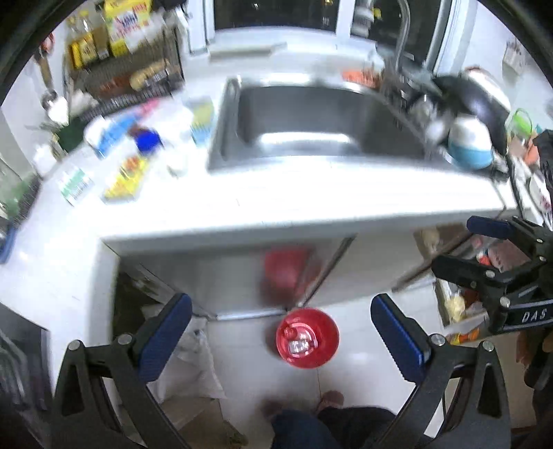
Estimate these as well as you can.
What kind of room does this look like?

A cluttered kitchen

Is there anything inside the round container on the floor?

Yes, there are some items inside it.

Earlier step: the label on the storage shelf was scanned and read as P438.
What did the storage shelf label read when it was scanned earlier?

The shelf label read P438.

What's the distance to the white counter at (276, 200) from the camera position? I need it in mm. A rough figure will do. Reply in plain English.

In camera coordinates, the white counter at (276, 200) has a depth of 235 mm.

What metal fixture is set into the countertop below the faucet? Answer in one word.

Sink

